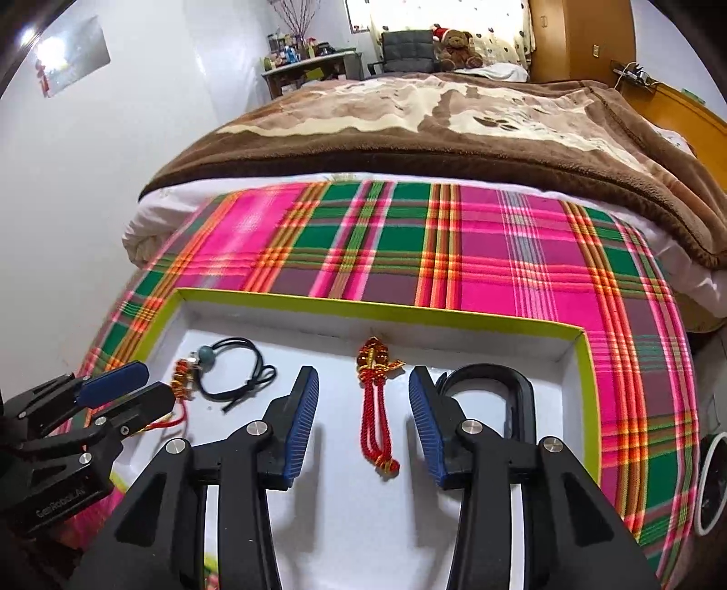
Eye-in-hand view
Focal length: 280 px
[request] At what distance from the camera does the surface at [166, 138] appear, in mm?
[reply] 1072 mm
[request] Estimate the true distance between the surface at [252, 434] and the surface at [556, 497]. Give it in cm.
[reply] 8.8 cm
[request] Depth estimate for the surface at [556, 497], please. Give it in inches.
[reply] 1.8 in
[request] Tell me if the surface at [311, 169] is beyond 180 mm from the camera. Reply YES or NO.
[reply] YES
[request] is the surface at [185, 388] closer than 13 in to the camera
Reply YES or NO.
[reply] YES
